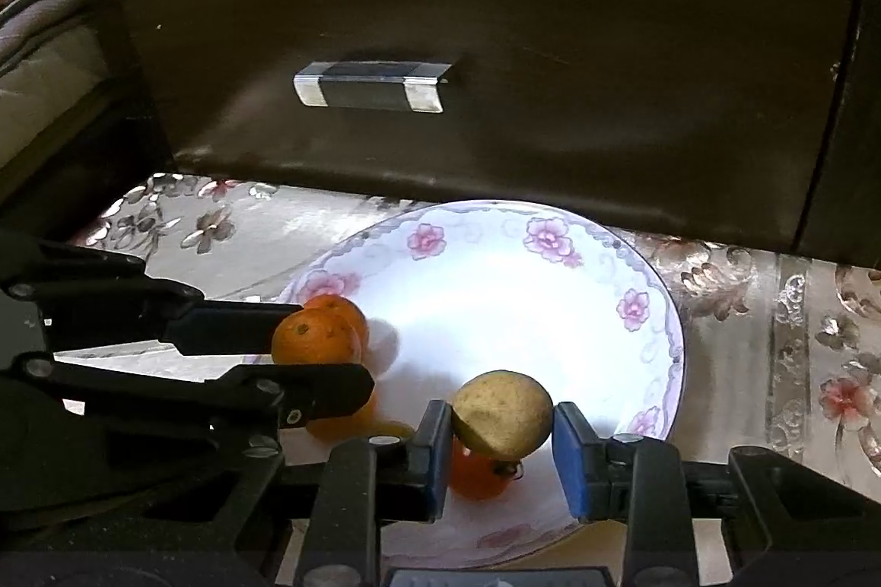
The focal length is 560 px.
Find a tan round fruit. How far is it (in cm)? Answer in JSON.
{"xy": [500, 413], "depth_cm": 13.6}
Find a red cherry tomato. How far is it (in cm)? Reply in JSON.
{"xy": [480, 478], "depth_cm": 18.5}
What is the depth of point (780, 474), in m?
0.075
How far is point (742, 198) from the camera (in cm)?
25.6
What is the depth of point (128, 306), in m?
0.146
